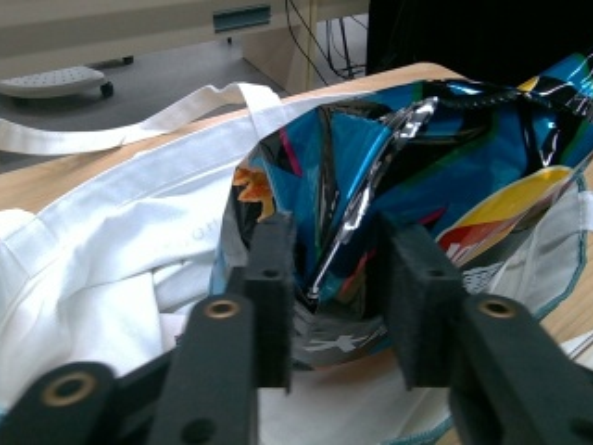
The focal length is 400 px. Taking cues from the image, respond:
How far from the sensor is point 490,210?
12.0cm

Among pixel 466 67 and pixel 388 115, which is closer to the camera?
pixel 388 115

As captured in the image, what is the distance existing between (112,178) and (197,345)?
23.0 centimetres

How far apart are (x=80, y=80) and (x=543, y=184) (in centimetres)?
183.3

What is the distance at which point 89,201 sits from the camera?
0.819 ft

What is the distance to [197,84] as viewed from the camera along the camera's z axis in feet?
5.95

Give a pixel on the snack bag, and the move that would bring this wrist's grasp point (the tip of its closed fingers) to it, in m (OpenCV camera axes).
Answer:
[458, 158], offset (0.031, -0.023, -0.014)

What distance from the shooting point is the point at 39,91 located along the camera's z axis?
61.66 inches

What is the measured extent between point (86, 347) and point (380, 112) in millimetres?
207

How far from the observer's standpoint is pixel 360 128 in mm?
96

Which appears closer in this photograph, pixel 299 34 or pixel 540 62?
pixel 540 62

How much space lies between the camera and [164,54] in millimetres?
2037

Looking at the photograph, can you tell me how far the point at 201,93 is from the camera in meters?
0.39

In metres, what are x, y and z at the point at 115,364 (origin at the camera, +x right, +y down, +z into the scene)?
(-0.098, 0.077, 0.217)

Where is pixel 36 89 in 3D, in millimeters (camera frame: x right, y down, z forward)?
(-1025, -522, 1567)

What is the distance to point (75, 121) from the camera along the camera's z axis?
1.57 meters

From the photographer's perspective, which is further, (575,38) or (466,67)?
(466,67)

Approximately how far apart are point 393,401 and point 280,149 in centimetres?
16.2
